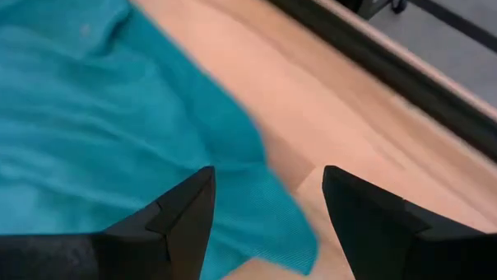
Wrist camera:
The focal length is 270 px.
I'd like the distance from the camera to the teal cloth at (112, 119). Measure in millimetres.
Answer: 244 millimetres
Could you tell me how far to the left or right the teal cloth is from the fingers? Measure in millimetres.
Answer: 137 millimetres left
